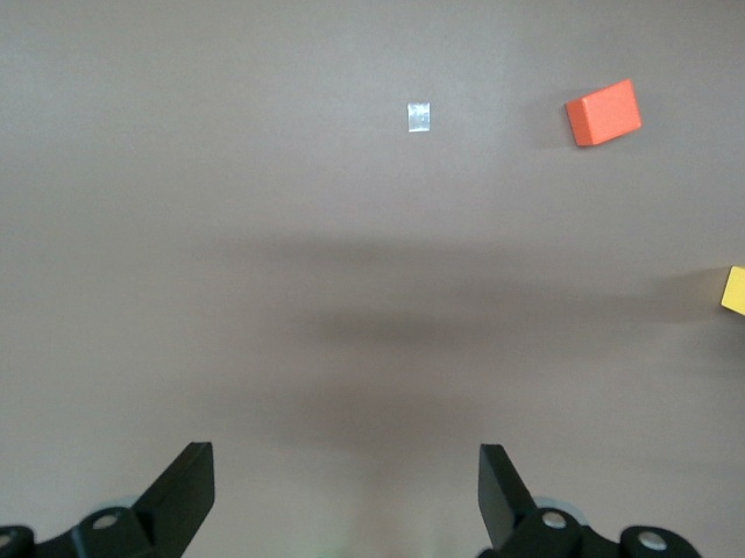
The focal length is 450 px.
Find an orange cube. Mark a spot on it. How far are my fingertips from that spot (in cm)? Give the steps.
Where the fingertips would meet: pixel (347, 454), depth ≈ 16.4 cm
Orange cube: pixel (603, 115), depth ≈ 45.4 cm
Ahead = object depth − fingertip depth = 45.4 − 16.4 = 29.0 cm
Right of the fingertips ≈ 24.1 cm
Down from the fingertips ≈ -23.3 cm
Straight-line distance = √(ahead² + right² + down²) = √(29.0² + 24.1² + (-23.3)²) = 44.3 cm
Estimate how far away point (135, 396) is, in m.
0.624
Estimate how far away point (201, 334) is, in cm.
59.3
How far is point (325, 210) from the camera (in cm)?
54.2
